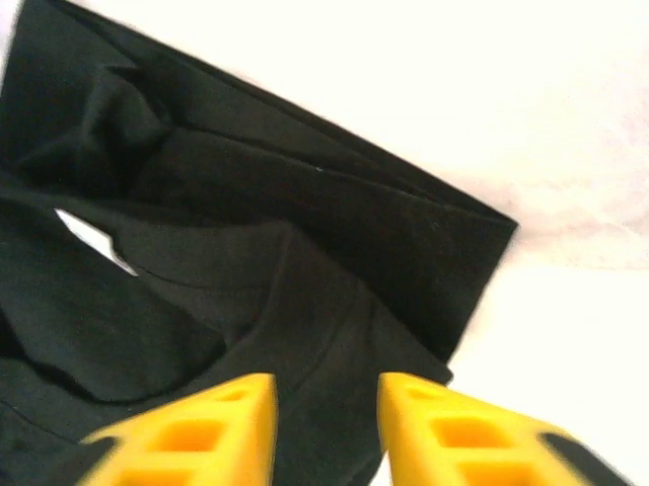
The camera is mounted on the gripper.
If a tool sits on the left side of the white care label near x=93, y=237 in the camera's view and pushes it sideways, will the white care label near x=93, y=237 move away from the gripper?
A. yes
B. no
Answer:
B. no
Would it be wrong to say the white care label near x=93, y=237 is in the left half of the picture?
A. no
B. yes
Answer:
A. no
